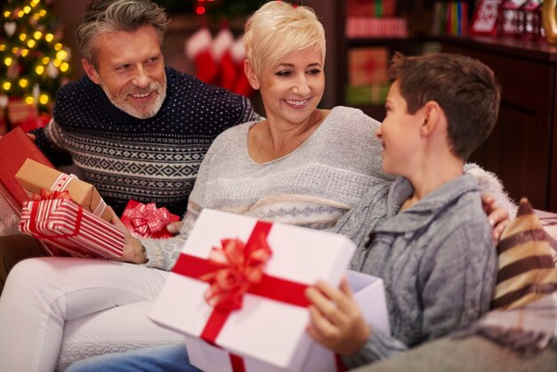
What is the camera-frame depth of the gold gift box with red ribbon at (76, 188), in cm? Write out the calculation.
Opposite edges: (15, 176), (116, 216)
True span parallel to the image plane ≈ 29.3 cm
Apparent span = √((116 - 15)² + (216 - 176)²) = 109 px
Focal length ≈ 700 px
Depth = focal length · true span / apparent span = 700 · 29.3 / 109 = 188.2 cm
